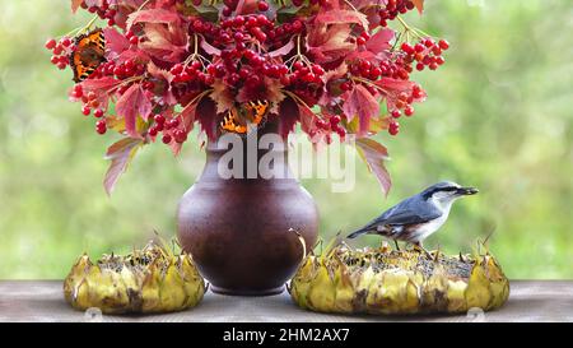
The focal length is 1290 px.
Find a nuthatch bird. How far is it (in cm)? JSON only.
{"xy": [417, 214], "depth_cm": 143.2}
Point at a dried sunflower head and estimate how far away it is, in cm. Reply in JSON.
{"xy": [397, 283], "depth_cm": 129.4}
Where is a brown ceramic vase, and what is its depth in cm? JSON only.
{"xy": [246, 224], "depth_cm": 141.2}
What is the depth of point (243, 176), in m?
1.43
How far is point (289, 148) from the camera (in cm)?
147.7
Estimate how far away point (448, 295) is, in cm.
129.8
